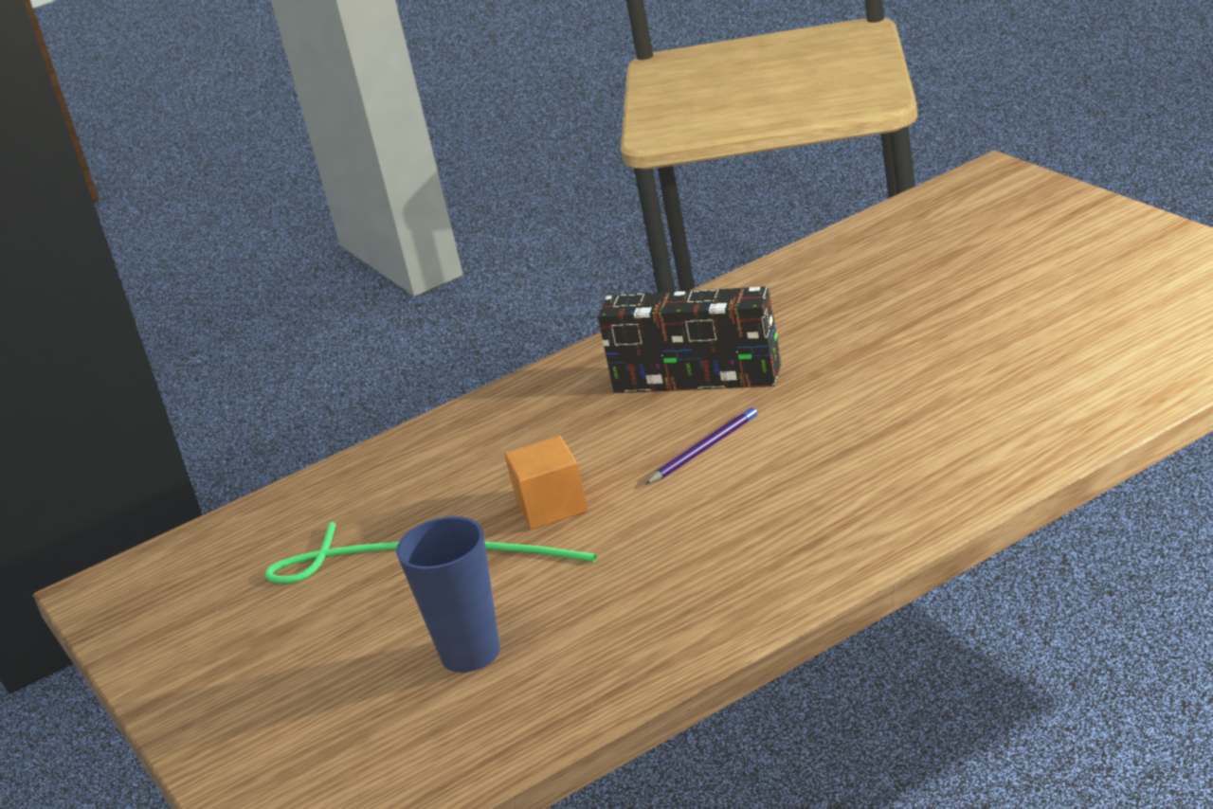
Looking at the cup at pixel (x=452, y=589) and the spot at (x=81, y=476), the one further back is the spot at (x=81, y=476).
From the lens, the box at pixel (x=690, y=340) is about 183 cm away.
The z-distance from the camera to the spot at (x=502, y=659) is 154 cm.
Between the block at pixel (x=546, y=482) and the box at pixel (x=690, y=340), the distance is 24 cm.
The estimated depth of the spot at (x=627, y=364) from the camera is 186 cm.
